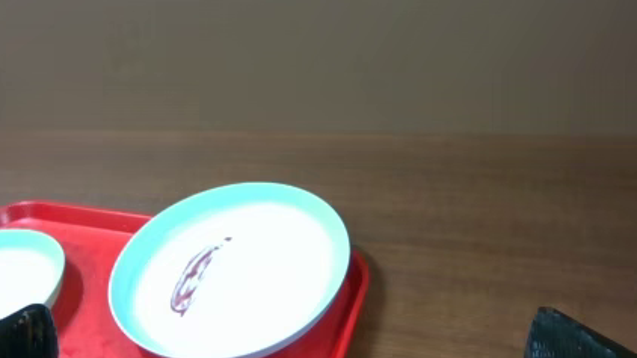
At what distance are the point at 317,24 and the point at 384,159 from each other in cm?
17.8

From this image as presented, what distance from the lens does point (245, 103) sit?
64.9 centimetres

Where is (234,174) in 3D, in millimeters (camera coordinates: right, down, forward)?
(-97, -6, 563)

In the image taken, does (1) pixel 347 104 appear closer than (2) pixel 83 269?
No

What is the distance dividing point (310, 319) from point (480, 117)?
1.236 feet

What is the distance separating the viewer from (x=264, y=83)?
0.628m

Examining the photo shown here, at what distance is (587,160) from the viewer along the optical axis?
53.0cm

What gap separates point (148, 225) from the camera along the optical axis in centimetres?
41.6

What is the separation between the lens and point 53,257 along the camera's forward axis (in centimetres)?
41.7

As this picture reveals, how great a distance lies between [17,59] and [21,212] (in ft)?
1.031

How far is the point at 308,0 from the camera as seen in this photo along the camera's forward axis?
564 millimetres

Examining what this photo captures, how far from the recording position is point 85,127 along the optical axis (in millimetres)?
724

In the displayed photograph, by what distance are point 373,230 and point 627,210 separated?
0.732 feet

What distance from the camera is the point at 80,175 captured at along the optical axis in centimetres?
59.1

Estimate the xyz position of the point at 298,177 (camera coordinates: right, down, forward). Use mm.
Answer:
(-23, -2, 544)

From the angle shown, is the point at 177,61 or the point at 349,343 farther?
the point at 177,61

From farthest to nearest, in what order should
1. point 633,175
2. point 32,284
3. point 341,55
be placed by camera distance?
point 341,55 → point 633,175 → point 32,284

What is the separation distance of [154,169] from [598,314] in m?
0.473

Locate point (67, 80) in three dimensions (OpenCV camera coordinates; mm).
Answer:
(-369, -144, 689)

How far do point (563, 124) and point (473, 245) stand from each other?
25.2 cm

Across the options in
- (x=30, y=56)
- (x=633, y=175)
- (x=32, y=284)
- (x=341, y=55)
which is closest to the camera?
(x=32, y=284)

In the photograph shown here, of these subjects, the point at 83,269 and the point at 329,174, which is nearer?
the point at 83,269

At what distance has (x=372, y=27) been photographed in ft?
1.852
